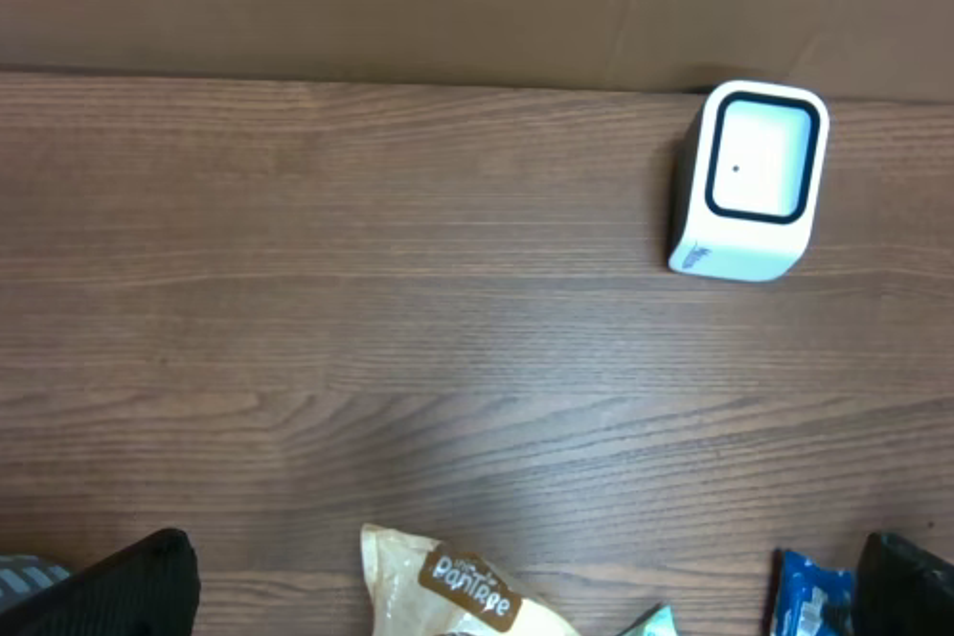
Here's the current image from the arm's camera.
What's the camera depth reading for the pale crinkly packet at (468, 635)? Use a full sentence.
Answer: The pale crinkly packet at (468, 635) is at a depth of 38.1 cm.
What is the lateral distance, with direction, from the gripper tips to the pale crinkly packet at (468, 635)? Use a full sentence.
Answer: The horizontal offset in the image from the tool tip to the pale crinkly packet at (468, 635) is 3.0 cm to the left.
how much to move the arm left or right and up or down so it lines up with the blue wrapper at (817, 587)
Use a full sentence.
Answer: The lateral and vertical move bringing the gripper in line with the blue wrapper at (817, 587) is 20.7 cm to the right and 26.3 cm down.
How far does the TCP still need to travel forward to reach the level of the blue wrapper at (817, 587)? Use a full sentence.
Answer: Moving straight along its axis, the tool tip reaches the level of the blue wrapper at (817, 587) after 24.0 cm.
